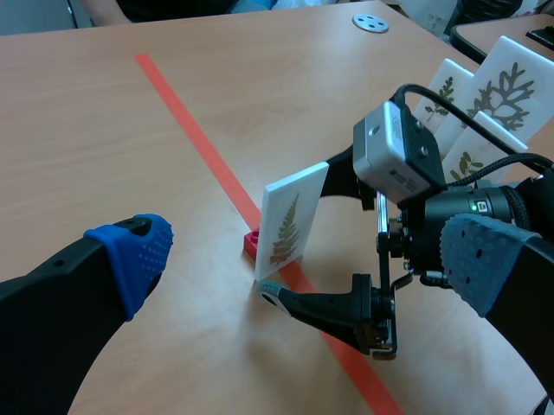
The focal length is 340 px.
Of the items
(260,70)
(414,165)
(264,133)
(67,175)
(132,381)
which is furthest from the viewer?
(260,70)

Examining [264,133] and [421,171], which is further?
[264,133]

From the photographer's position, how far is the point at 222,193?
35.3 cm

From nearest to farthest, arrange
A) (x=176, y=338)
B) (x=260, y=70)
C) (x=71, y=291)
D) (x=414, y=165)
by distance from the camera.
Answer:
(x=71, y=291)
(x=414, y=165)
(x=176, y=338)
(x=260, y=70)

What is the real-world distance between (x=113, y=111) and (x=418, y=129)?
1.155 ft

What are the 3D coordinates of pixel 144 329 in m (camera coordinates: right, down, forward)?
(-0.105, 0.089, 0.261)

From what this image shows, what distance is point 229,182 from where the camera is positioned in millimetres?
363

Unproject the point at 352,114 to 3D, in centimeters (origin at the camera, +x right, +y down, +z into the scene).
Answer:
(10.2, -14.0, 47.6)

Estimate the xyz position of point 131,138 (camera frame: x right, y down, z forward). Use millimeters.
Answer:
(-167, -85, 380)

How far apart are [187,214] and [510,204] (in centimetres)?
26.1

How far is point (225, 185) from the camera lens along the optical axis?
36.0 centimetres

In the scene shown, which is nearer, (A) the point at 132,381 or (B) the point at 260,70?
(A) the point at 132,381

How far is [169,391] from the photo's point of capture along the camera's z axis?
238mm

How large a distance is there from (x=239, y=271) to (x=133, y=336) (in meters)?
0.098

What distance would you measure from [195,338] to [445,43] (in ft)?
2.391

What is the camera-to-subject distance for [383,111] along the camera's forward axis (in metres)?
0.199

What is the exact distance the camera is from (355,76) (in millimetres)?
539

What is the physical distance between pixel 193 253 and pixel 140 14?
0.708m

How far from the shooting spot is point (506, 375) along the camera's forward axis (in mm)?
283

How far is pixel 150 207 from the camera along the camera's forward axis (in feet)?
1.078

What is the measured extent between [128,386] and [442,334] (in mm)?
257

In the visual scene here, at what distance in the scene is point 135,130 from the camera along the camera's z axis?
1.275 ft

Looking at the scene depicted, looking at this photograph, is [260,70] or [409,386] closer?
[409,386]
